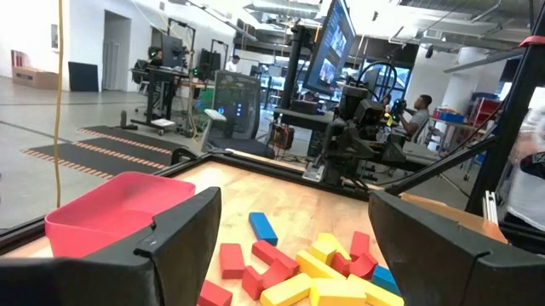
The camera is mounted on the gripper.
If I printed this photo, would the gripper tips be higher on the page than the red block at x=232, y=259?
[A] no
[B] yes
B
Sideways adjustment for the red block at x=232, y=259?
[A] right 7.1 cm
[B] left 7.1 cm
B
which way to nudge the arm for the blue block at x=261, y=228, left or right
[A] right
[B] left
B
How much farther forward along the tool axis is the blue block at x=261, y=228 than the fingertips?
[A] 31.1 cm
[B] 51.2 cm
A
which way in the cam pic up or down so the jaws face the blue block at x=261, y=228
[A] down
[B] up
A
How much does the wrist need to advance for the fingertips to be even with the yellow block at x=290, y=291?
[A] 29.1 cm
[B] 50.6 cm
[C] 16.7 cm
C
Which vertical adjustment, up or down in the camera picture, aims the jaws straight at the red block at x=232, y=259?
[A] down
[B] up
A
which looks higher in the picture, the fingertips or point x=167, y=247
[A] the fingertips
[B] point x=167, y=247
A
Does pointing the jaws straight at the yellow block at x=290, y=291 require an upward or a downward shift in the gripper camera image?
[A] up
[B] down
B
